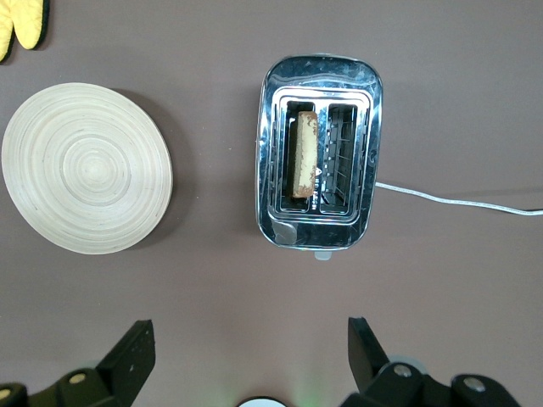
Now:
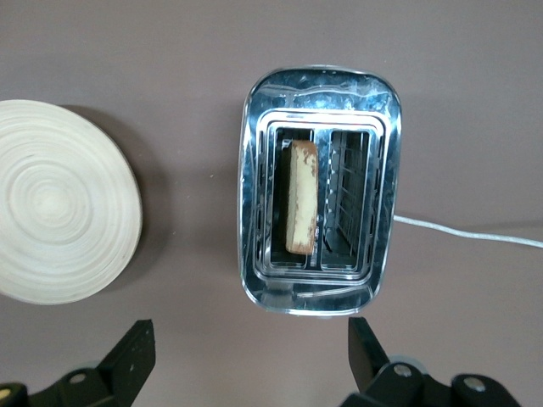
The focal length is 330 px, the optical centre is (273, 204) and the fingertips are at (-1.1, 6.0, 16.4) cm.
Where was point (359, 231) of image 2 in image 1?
[350, 183]
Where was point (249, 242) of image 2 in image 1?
[264, 190]
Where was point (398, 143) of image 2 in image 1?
[380, 113]
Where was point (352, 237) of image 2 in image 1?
[345, 193]
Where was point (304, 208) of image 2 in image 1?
[308, 158]
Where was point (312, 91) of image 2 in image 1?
[314, 73]
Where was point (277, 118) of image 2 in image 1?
[288, 93]
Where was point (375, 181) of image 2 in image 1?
[362, 143]
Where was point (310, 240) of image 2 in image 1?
[311, 183]
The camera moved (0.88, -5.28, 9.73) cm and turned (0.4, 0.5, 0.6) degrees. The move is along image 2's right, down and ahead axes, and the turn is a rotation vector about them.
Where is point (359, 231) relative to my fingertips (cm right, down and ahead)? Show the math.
Match in image 1: (350, 183)
Lens distortion: small
With the camera's turn undone = (350, 183) rotated by (-0.4, -0.5, -0.6) degrees = (347, 185)
Parallax in y = 185 - 231 = -46 px
Pixels from centre = 185 - 204 = -19 px
Depth = (focal length · move down - pixels from centre · move ahead) / parallax = (330 · (-5.28) - (-19) · 9.73) / (-46) = (-1742.4 - (-184.87)) / (-46) = -1557.53 / (-46) = 33.9 cm
Right of the camera = (x - centre x) · depth / focal length = (359 - 273) · 33.9 / 330 = 8.8 cm
Down from the camera = (y - centre y) · depth / focal length = (231 - 204) · 33.9 / 330 = 2.8 cm
From the fingertips = (right, down, depth) - fingertips = (8.8, 2.8, 33.9) - (-1.1, 6.0, 16.4) = (9.9, -3.2, 17.5) cm
Between the fingers? no
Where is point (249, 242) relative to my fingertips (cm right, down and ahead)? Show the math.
Match in image 1: (264, 190)
Lens distortion: small
With the camera's turn undone = (264, 190) rotated by (-0.4, -0.5, -0.6) degrees = (261, 192)
Parallax in y = 192 - 242 = -50 px
Pixels from centre = 192 - 204 = -12 px
Depth = (focal length · move down - pixels from centre · move ahead) / parallax = (330 · (-5.28) - (-12) · 9.73) / (-50) = (-1742.4 - (-116.76)) / (-50) = -1625.64 / (-50) = 32.5 cm
Right of the camera = (x - centre x) · depth / focal length = (249 - 273) · 32.5 / 330 = -2.4 cm
Down from the camera = (y - centre y) · depth / focal length = (242 - 204) · 32.5 / 330 = 3.7 cm
From the fingertips = (right, down, depth) - fingertips = (-2.4, 3.7, 32.5) - (-1.1, 6.0, 16.4) = (-1.3, -2.3, 16.1) cm
Between the fingers? no
